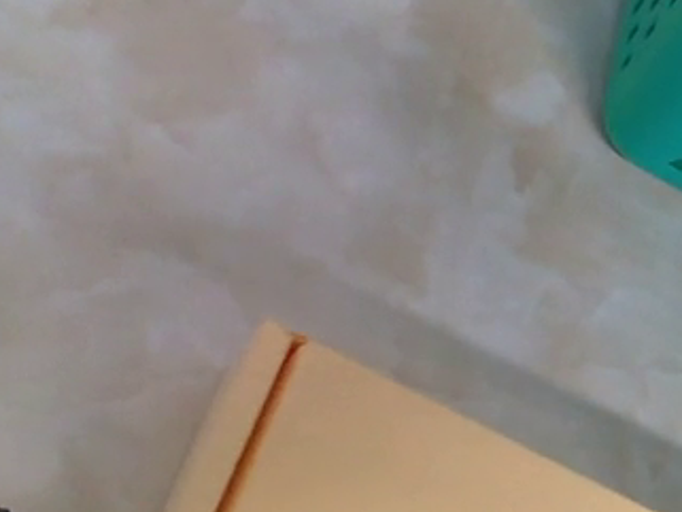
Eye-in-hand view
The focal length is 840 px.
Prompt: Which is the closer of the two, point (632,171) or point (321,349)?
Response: point (321,349)

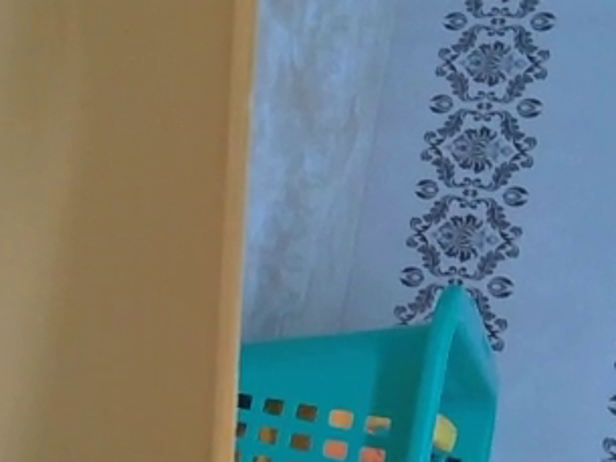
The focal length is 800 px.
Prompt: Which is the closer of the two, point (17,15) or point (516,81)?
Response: point (17,15)

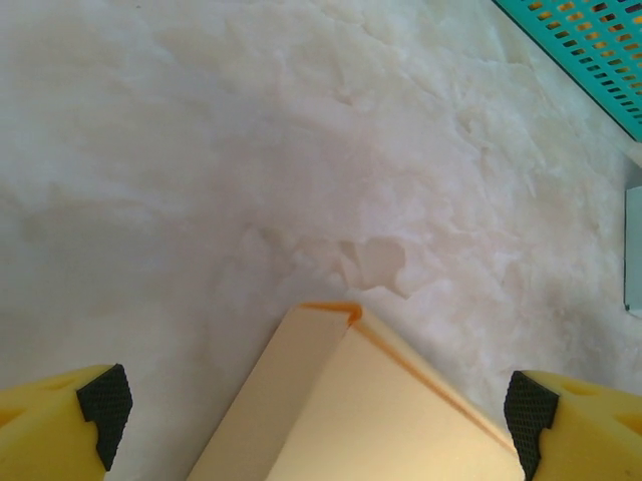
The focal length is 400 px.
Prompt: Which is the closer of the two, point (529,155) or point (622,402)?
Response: point (622,402)

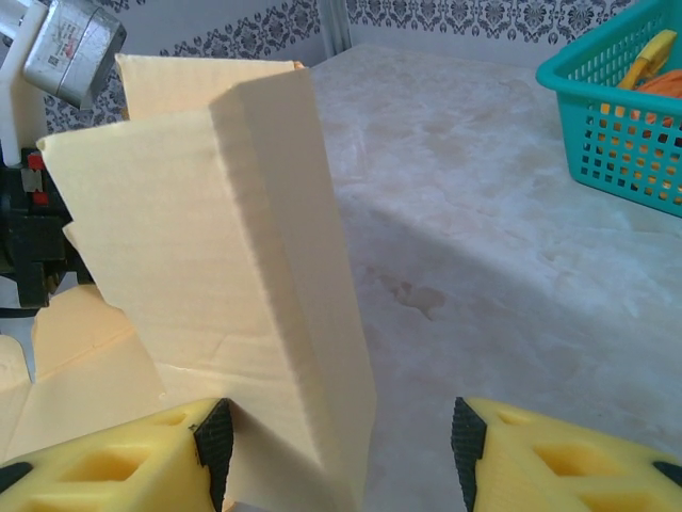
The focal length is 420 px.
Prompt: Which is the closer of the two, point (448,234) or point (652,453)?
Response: point (652,453)

